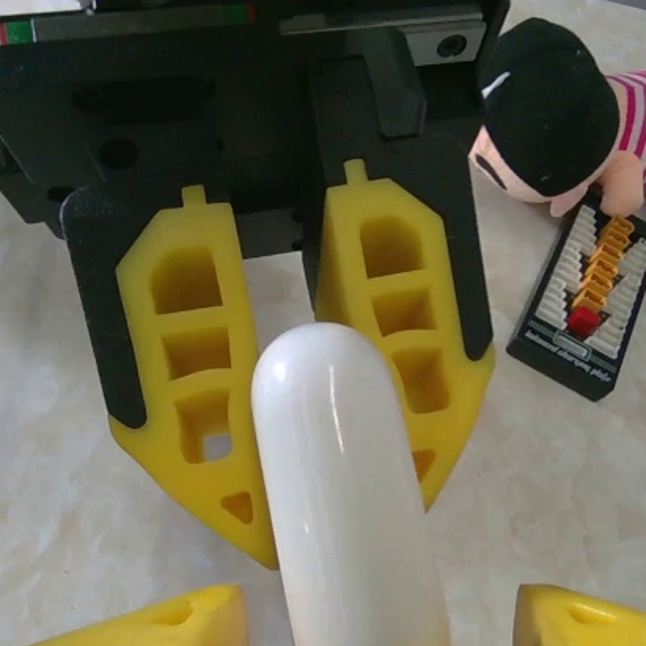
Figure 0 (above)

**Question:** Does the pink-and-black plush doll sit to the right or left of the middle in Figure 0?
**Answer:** right

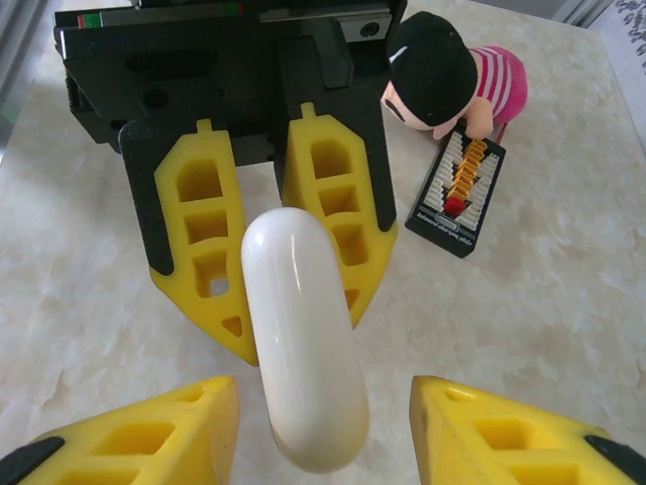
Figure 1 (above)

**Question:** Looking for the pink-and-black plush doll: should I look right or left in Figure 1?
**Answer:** right

